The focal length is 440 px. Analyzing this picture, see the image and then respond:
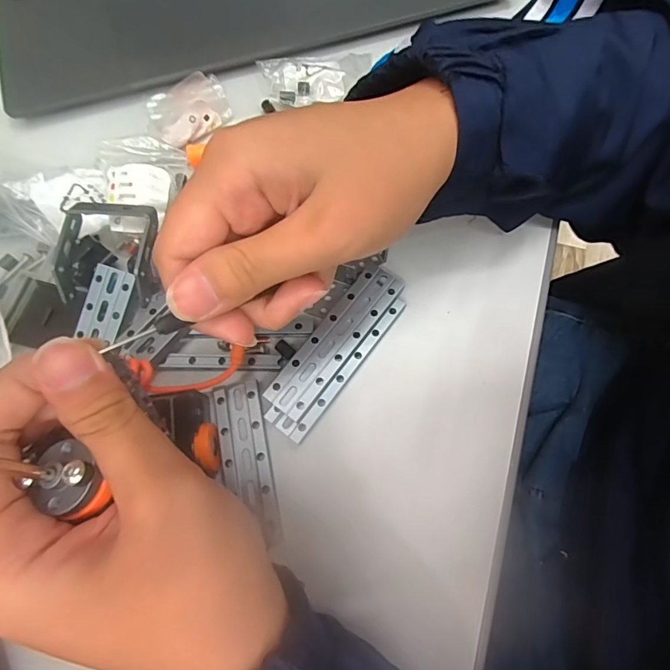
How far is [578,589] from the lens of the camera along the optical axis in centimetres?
31.5

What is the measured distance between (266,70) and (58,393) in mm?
260

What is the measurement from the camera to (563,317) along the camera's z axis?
40.9 centimetres

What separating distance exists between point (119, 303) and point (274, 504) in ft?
0.438

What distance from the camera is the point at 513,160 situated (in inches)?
7.10

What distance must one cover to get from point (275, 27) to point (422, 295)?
0.693 feet

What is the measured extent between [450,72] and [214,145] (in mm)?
89

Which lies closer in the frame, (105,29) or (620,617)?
(620,617)

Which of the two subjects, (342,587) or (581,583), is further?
(581,583)

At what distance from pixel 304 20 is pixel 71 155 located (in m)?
0.182

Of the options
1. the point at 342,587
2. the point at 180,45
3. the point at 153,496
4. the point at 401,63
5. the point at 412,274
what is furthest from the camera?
the point at 180,45

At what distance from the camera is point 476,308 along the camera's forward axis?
256mm

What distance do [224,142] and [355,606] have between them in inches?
8.04

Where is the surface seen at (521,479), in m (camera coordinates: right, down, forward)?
(0.158, 0.122, 0.373)

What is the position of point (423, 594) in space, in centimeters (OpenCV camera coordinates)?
(4.2, 12.2, 20.9)

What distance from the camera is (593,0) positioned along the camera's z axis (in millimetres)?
248

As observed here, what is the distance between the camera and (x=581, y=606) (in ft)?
0.994

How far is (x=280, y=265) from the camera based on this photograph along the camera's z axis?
0.484 ft

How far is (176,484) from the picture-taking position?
123 millimetres

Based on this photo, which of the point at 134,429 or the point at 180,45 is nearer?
the point at 134,429

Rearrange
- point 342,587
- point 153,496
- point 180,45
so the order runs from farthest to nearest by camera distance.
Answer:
point 180,45 → point 342,587 → point 153,496

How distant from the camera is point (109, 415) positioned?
0.430 feet

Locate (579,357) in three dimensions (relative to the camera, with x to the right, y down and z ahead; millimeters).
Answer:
(217, 20, 393)
